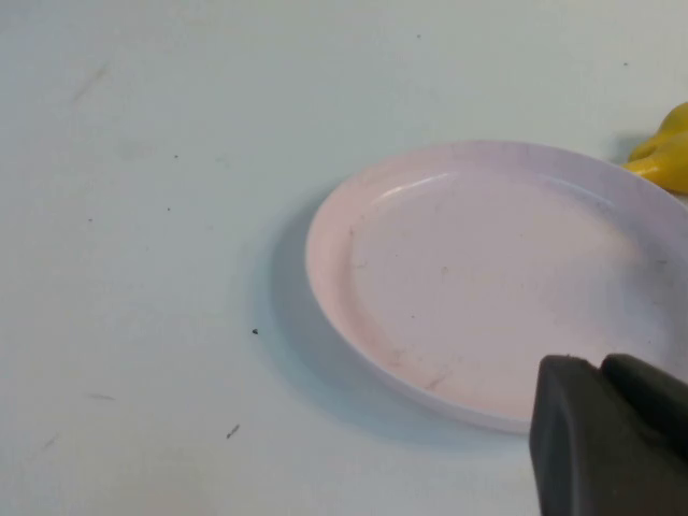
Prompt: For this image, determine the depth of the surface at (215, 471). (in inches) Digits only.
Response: 9.4

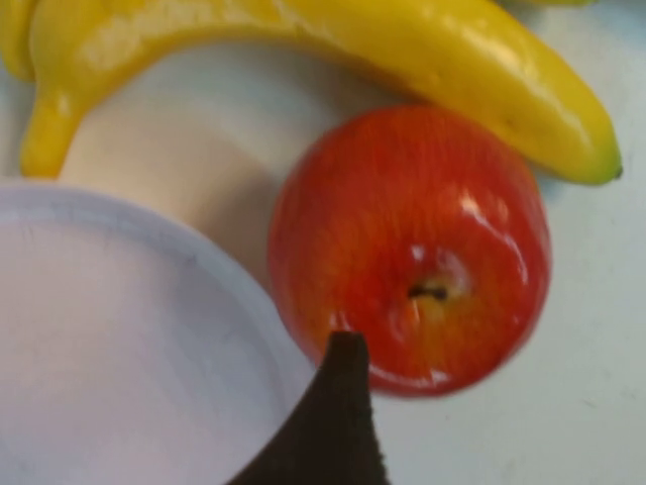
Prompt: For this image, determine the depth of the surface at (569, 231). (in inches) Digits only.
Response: 8.7

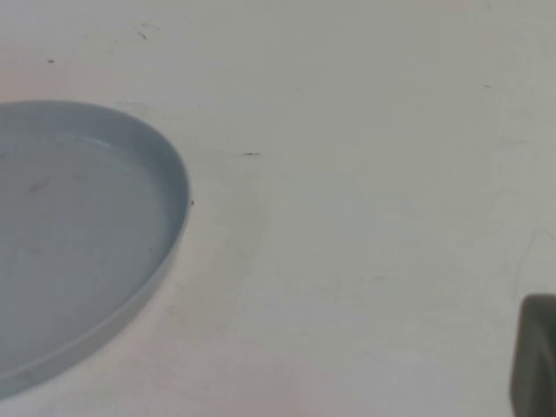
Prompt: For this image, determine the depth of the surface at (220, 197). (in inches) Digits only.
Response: 13.4

